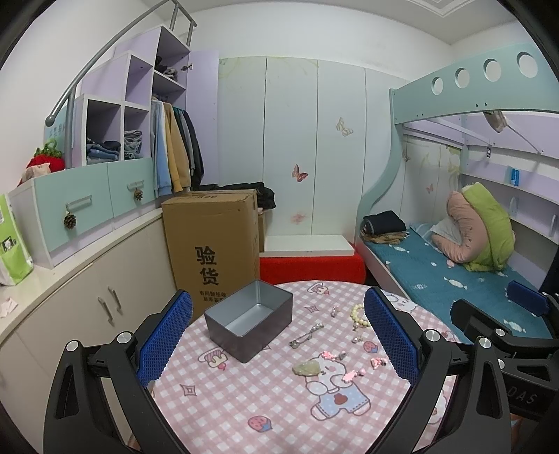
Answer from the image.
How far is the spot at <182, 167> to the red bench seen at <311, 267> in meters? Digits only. 1.046
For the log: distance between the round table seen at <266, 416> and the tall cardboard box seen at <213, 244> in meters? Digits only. 0.865
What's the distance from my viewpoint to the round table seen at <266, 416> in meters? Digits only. 0.216
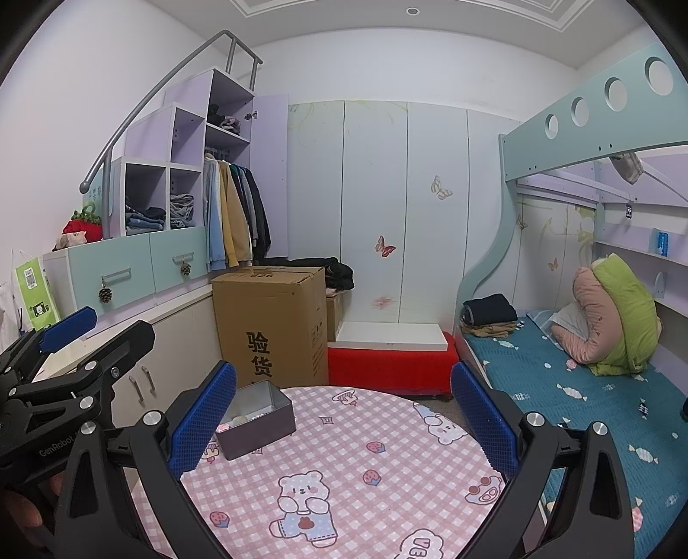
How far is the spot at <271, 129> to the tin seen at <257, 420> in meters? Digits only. 1.686
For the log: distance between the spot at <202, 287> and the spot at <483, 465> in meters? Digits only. 1.267
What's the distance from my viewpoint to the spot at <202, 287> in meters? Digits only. 1.158
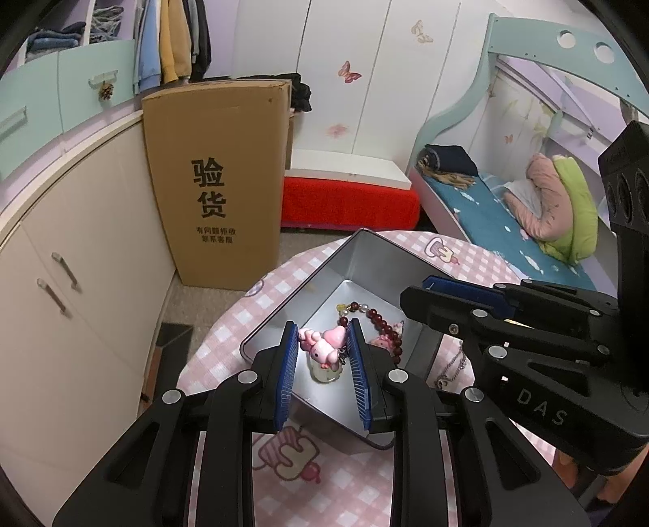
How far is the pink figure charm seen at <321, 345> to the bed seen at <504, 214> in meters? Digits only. 1.549
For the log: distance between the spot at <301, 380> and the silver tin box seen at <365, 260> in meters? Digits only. 0.119
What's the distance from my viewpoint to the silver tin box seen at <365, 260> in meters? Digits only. 0.228
